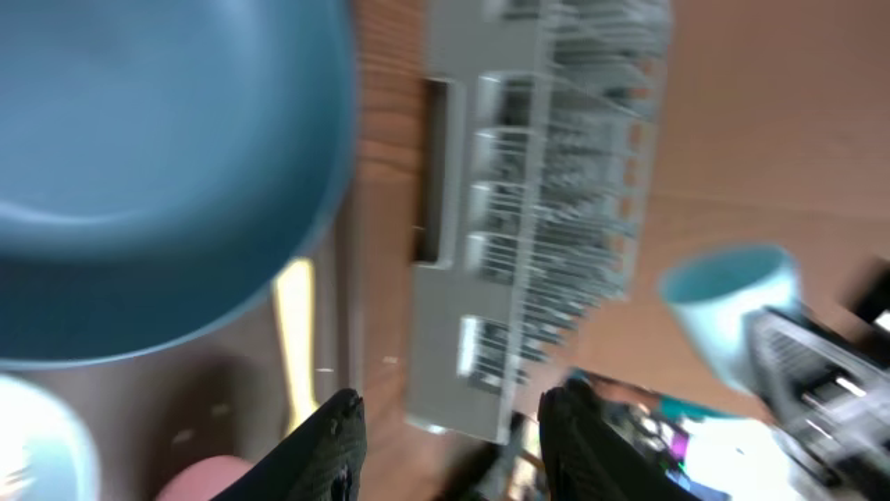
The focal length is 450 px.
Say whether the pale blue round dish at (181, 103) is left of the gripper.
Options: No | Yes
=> Yes
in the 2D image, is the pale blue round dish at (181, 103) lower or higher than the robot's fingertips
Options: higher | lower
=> higher
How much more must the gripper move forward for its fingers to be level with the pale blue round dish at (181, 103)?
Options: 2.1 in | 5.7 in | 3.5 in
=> 5.7 in
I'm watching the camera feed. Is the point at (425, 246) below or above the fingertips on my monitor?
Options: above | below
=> above
